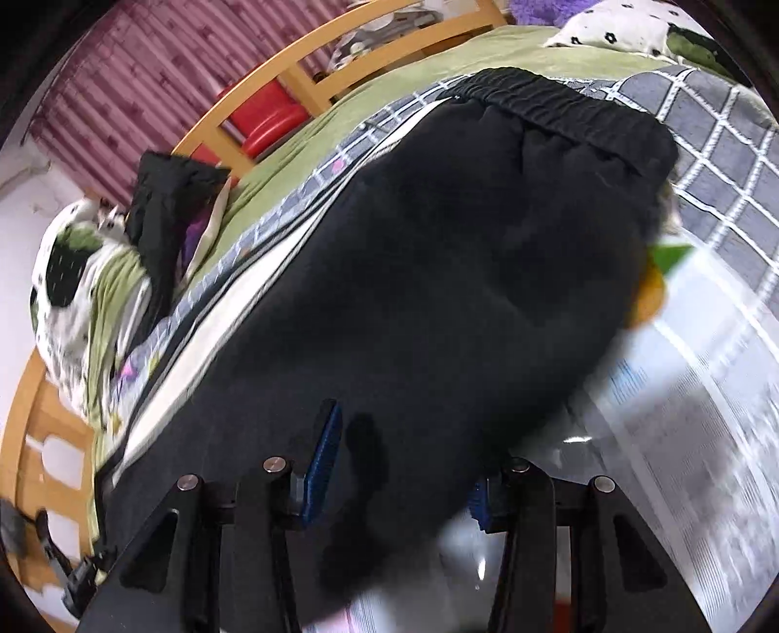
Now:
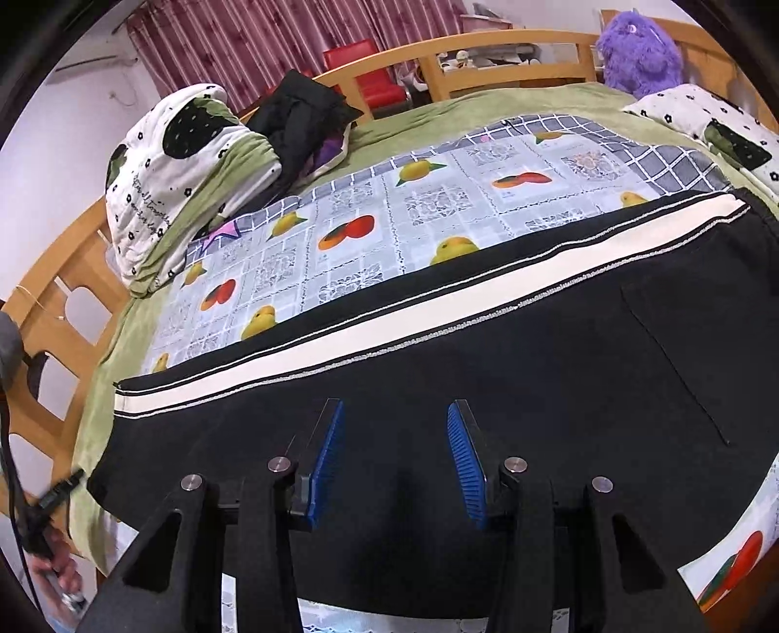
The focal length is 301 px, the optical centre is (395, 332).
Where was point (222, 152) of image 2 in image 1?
[92, 291]
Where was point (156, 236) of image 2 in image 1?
[84, 381]
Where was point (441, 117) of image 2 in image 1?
[313, 140]
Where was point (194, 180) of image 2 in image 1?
[84, 326]
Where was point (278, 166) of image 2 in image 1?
[146, 283]
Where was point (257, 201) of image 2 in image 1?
[141, 332]
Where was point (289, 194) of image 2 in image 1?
[169, 309]
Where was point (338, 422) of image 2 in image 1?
on the gripper
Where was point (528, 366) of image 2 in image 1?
out of view
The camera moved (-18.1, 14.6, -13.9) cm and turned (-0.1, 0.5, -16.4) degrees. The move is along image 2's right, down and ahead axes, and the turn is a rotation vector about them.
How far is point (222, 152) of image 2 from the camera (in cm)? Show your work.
Match in image 1: (92, 291)
Lens distortion: too large to triangulate
Depth by eye ≈ 50.1 cm
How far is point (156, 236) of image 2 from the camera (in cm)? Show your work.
Match in image 1: (84, 381)
Lens distortion: too large to triangulate
Depth by eye ≈ 57.8 cm
